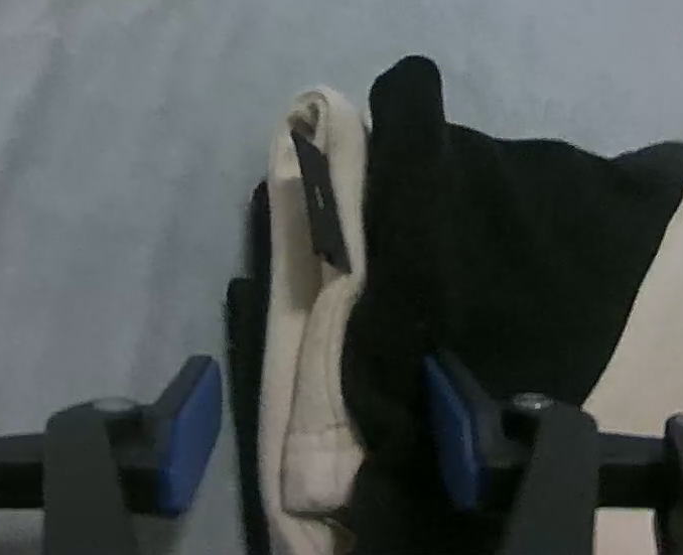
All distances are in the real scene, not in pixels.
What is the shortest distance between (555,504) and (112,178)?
159mm

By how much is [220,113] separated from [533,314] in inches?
4.77

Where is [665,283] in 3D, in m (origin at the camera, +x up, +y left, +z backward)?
(-0.003, -0.090, -0.195)

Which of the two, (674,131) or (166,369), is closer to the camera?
(166,369)

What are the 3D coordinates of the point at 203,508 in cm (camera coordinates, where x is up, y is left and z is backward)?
(-5.2, 3.0, -16.0)

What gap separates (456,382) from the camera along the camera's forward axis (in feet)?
0.407

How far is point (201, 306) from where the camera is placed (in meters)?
0.191

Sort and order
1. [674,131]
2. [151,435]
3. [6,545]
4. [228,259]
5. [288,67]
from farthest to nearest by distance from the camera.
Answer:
[674,131] → [288,67] → [228,259] → [6,545] → [151,435]

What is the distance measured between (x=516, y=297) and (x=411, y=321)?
39mm

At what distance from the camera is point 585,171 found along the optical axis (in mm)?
209

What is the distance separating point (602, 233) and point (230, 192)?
10.7 centimetres

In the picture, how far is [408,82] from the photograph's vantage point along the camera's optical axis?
6.62 inches

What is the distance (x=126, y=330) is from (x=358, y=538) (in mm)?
81

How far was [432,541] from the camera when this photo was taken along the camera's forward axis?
0.124m

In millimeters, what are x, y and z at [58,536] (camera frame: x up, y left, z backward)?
(-27, 28, -69)

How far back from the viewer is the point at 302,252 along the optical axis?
6.30 inches

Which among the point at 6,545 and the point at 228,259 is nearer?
the point at 6,545

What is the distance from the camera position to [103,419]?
0.097 meters

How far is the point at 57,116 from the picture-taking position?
203mm

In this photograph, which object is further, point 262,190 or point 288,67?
point 288,67

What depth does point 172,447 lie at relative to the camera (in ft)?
0.326

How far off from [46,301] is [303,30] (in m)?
0.163

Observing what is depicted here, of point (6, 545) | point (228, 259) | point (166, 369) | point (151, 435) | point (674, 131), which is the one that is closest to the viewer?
point (151, 435)
